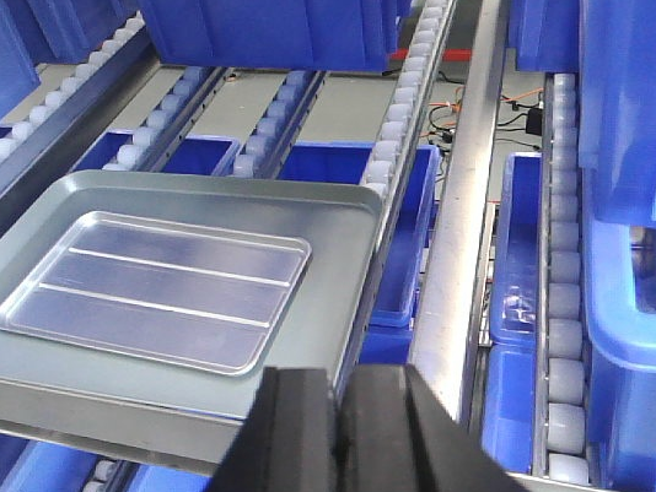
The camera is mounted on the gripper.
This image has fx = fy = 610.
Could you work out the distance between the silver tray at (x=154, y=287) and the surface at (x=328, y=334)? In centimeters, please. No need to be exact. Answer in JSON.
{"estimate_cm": 16}
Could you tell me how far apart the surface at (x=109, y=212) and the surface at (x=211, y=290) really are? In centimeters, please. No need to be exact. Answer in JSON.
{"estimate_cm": 17}
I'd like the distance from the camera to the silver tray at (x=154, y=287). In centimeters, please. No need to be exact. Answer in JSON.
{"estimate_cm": 50}
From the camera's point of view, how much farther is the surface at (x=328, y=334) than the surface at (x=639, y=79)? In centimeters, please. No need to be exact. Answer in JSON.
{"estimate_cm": 20}
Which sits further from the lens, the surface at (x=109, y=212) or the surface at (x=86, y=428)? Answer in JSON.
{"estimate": "surface at (x=109, y=212)"}
